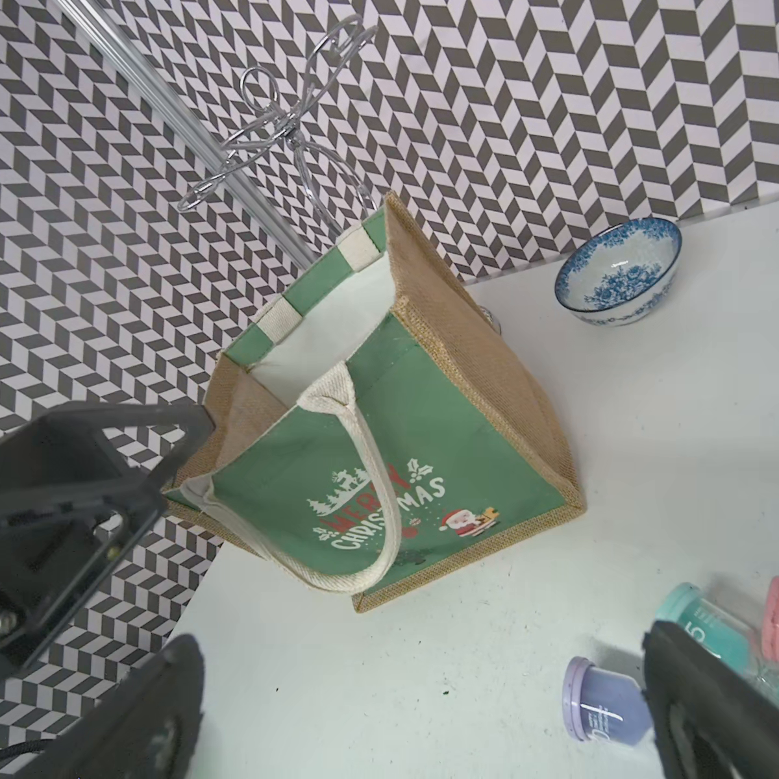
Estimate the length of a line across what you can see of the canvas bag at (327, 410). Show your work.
True size: about 30.4 cm
Edges: (257, 317), (448, 572)
Size in the image = sqrt((448 - 257)^2 + (572 - 317)^2) = 319 px
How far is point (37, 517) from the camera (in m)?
0.16
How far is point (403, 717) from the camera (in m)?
0.36
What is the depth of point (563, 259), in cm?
59.0
